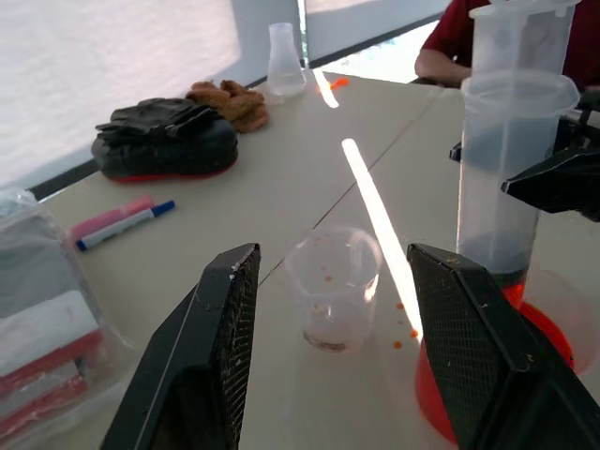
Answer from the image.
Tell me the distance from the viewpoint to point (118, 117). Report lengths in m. 0.589 m
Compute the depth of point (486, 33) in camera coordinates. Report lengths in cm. 15.4 cm
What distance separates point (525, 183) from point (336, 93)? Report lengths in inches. 28.1 in
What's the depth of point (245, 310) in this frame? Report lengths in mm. 80 mm
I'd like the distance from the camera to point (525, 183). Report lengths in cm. 16.2 cm
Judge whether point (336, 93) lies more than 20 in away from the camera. yes
